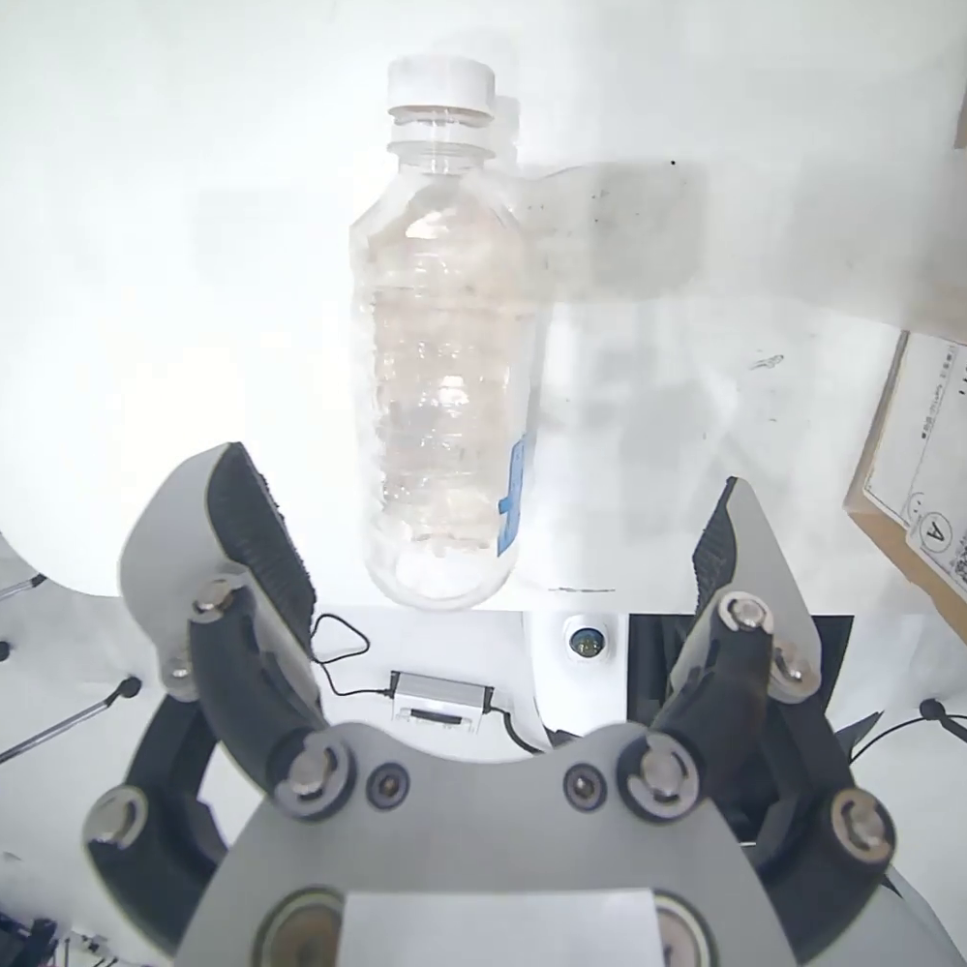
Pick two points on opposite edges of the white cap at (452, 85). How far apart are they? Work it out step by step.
Real size: about 2.8 cm
Opposite edges: (388, 84), (493, 86)
Size in pixels = sqrt((493 - 388)^2 + (86 - 84)^2) = 105 px
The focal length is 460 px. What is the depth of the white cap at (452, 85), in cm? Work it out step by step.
Distance from the camera = focal length * real size / size in pixels = 460 * 2.8 / 105 = 12.3 cm
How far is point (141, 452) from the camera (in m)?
0.231
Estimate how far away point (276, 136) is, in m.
0.159
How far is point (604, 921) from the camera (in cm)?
4.5
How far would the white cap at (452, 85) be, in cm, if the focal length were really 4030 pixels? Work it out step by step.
Distance from the camera = focal length * real size / size in pixels = 4030 * 2.8 / 105 = 107.5 cm
